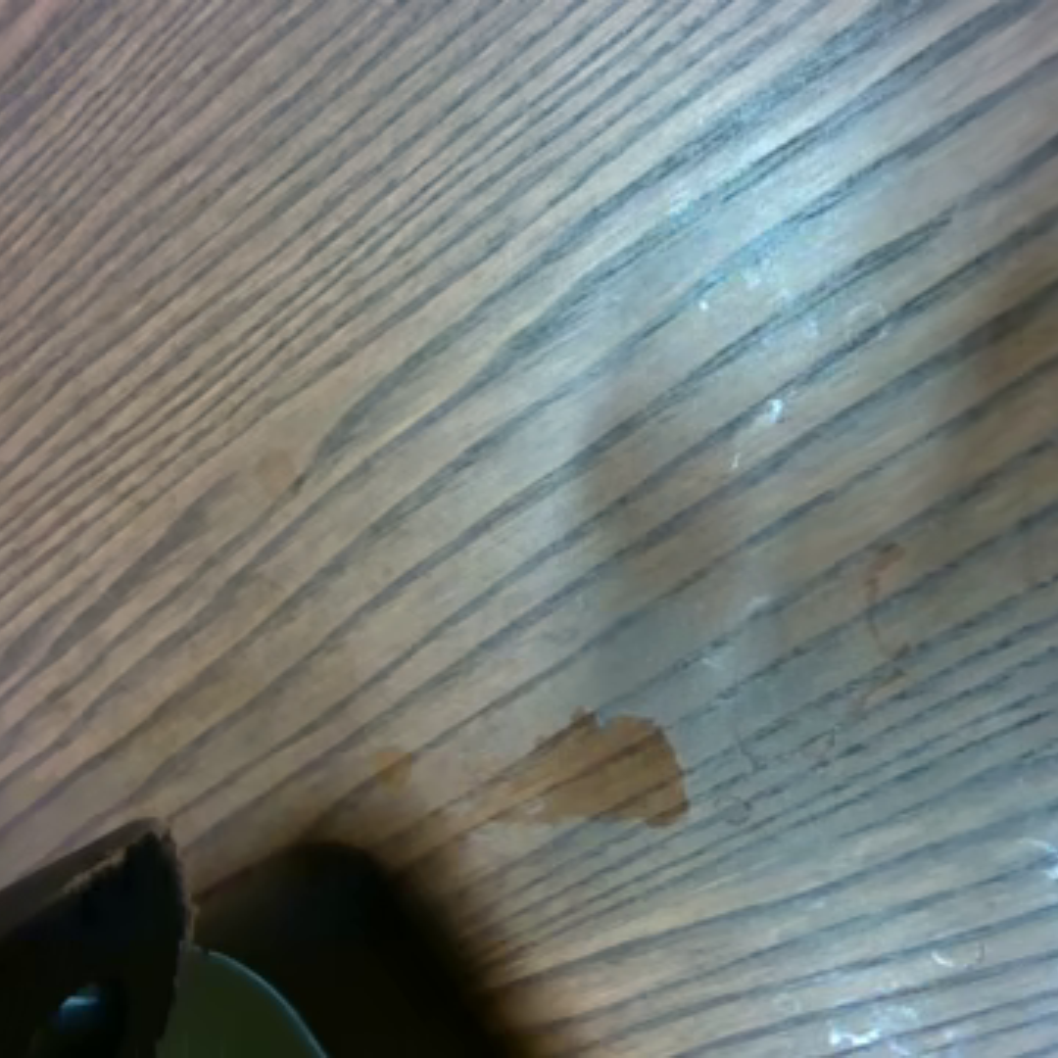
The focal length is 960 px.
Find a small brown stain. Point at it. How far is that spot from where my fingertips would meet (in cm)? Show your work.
Where the fingertips would meet: pixel (636, 875), depth ≈ 9.5 cm
Small brown stain: pixel (598, 774), depth ≈ 18.8 cm
Forward = object depth - fingertip depth = 18.8 - 9.5 = 9.3 cm
Right of the fingertips ≈ -0.8 cm
Down from the fingertips ≈ 1.4 cm
Straight-line distance = sqrt(forward^2 + right^2 + down^2) = sqrt(9.3^2 + (-0.8)^2 + 1.4^2) = 9.4 cm
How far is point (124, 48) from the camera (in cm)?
17.7
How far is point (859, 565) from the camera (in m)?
0.165
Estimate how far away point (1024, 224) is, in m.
0.146
